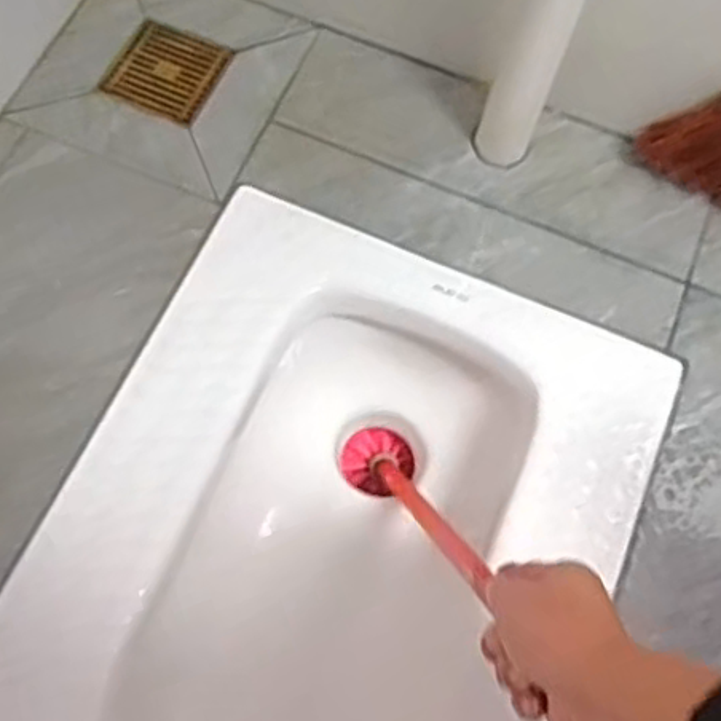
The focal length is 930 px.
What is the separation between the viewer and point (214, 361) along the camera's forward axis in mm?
775

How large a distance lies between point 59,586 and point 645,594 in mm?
437

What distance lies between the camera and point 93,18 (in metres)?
0.903

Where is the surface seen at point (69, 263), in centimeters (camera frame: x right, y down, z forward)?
(-25.1, -8.3, 79.6)

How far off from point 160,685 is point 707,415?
477 millimetres

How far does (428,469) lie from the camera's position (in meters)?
0.896

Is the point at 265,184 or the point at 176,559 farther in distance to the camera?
the point at 265,184

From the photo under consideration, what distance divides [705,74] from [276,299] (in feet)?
1.427

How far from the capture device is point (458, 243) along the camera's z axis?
2.746 ft

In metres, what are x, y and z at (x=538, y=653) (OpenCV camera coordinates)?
(0.093, 0.152, 0.503)

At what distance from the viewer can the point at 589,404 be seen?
771 mm

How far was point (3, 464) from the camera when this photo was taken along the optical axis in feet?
2.381

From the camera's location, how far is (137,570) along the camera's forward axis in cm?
71.8

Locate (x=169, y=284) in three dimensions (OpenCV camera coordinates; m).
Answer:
(-0.162, -0.065, 0.789)

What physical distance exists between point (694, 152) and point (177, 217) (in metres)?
0.455

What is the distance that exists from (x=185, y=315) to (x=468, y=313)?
0.782 ft

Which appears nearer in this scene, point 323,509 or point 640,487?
point 640,487

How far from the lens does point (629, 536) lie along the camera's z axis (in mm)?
740

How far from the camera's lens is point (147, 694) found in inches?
27.52

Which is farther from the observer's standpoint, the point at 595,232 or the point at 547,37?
the point at 595,232

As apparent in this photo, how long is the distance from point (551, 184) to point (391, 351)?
0.709 ft
